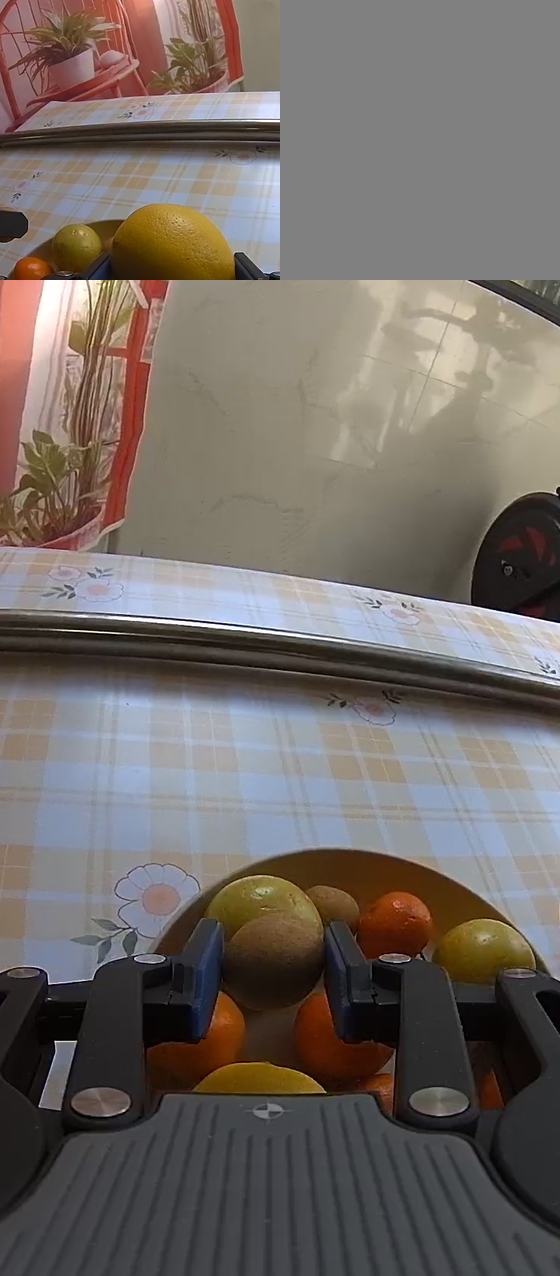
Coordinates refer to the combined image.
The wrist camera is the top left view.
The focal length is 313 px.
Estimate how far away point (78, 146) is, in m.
0.482
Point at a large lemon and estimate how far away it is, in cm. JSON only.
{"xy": [173, 261], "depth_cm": 10.9}
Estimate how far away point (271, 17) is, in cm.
118.2
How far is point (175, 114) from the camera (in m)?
0.490
